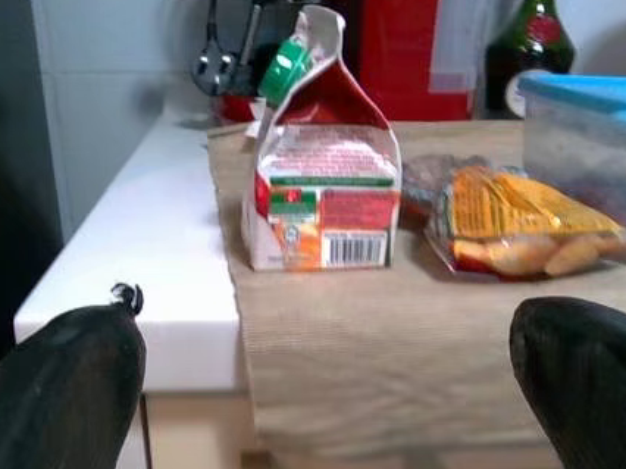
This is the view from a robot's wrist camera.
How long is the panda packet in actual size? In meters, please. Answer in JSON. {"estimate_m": null}
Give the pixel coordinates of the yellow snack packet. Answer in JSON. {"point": [515, 215]}
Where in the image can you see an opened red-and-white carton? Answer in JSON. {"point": [321, 174]}
